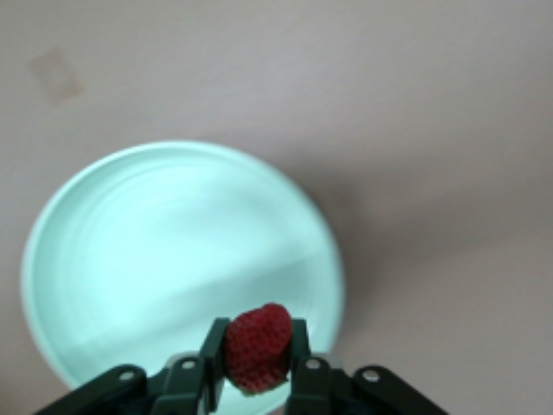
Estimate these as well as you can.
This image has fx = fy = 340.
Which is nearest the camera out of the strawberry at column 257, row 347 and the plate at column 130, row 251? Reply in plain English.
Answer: The strawberry is closer to the camera.
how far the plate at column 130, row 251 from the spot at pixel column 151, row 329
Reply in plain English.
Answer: The distance is about 5.9 cm.
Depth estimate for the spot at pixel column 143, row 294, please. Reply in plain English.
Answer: That's 23.1 cm.
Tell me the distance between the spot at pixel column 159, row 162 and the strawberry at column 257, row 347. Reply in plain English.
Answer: Looks like 12.9 cm.
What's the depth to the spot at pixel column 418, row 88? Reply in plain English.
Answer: Its depth is about 21.5 cm.
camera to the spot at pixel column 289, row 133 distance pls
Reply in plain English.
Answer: It's about 21.8 cm away.
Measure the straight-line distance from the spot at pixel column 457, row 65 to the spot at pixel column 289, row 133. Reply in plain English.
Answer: I get 11.6 cm.
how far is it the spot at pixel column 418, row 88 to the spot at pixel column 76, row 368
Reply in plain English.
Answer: My estimate is 29.3 cm.
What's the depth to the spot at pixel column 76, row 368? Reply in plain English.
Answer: Estimated at 22.4 cm.
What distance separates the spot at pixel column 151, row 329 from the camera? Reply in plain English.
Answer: It's about 23.6 cm away.
